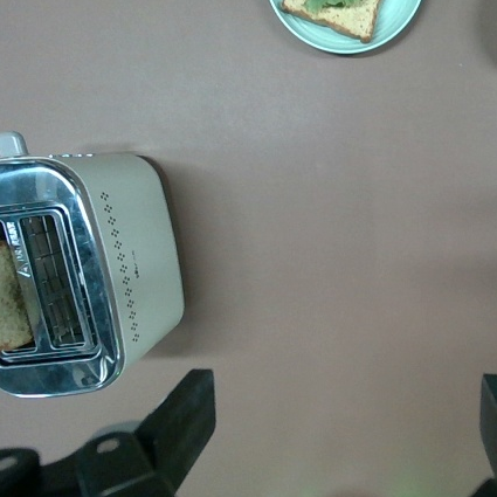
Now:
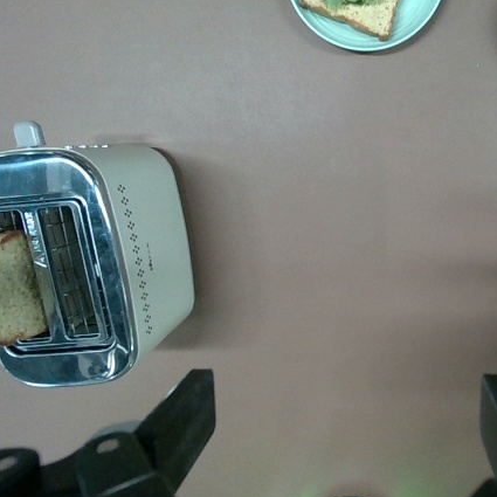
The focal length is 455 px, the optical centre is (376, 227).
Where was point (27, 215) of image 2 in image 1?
[9, 225]
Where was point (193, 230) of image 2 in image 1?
[181, 237]
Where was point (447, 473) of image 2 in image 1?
[444, 475]
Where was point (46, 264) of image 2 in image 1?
[29, 274]
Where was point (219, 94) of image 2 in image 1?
[203, 100]
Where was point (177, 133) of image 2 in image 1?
[162, 141]
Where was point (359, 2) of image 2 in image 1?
[340, 5]
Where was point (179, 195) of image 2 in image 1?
[166, 203]
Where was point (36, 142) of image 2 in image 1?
[19, 152]
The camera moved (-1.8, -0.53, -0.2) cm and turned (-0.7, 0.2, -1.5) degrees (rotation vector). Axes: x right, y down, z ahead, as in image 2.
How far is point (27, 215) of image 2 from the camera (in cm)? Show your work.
Match in image 1: (9, 225)
Lens distortion: small
Corrected for the turn = (9, 225) rotated by (0.7, -0.2, 1.5) degrees = (7, 210)
Disparity in x = 7 − 27 = -20 px
Pixels from centre = 7 − 376 = -369 px
Depth = (focal length × move right − pixels from centre × move ahead) ÷ disparity = (455 × (-1.8) − (-369) × (-0.2)) ÷ (-20) = (-819 − 73.8) ÷ (-20) = -892.8 ÷ (-20) = 44.6 cm
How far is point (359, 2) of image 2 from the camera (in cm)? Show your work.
Match in image 1: (340, 5)
Lens distortion: small
Corrected for the turn = (340, 5) rotated by (0.7, -0.2, 1.5) degrees = (344, -3)
Disparity in x = 344 − 359 = -15 px
Pixels from centre = 344 − 376 = -32 px
Depth = (focal length × move right − pixels from centre × move ahead) ÷ disparity = (455 × (-1.8) − (-32) × (-0.2)) ÷ (-15) = (-819 − 6.4) ÷ (-15) = -825.4 ÷ (-15) = 55.0 cm
